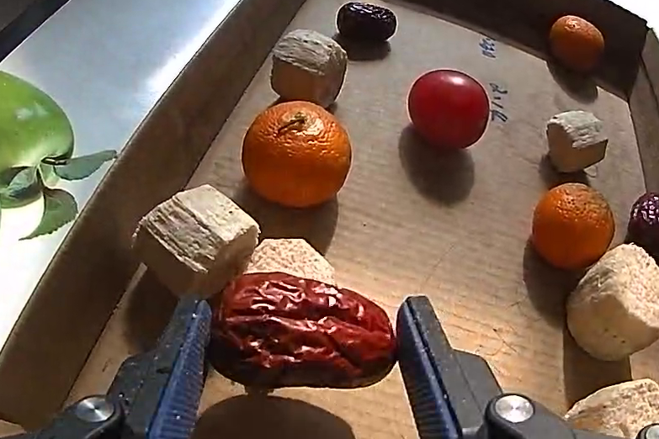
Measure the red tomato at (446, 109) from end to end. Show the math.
Actual size ≈ 3.1 cm
Edge pixels: (408, 109), (489, 109)
Apparent size = 489 - 408 = 81 px
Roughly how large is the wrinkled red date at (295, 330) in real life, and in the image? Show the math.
Actual size ≈ 4.0 cm
Edge pixels: (212, 330), (392, 330)
Apparent size = 392 - 212 = 180 px
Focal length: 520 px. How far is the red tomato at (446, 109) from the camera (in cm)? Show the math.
Distance from the camera = focal length · actual size / apparent size = 520 · 3.1 / 81 = 19.9 cm
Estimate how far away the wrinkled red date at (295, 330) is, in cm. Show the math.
Distance from the camera = focal length · actual size / apparent size = 520 · 4.0 / 180 = 11.6 cm
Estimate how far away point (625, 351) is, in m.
0.138
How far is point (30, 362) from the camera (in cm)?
10.3
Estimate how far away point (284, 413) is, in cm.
13.1
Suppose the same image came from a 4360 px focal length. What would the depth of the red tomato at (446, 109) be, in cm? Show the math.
Distance from the camera = focal length · actual size / apparent size = 4360 · 3.1 / 81 = 166.9 cm
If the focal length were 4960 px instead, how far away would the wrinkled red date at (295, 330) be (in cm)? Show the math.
Distance from the camera = focal length · actual size / apparent size = 4960 · 4.0 / 180 = 110.2 cm
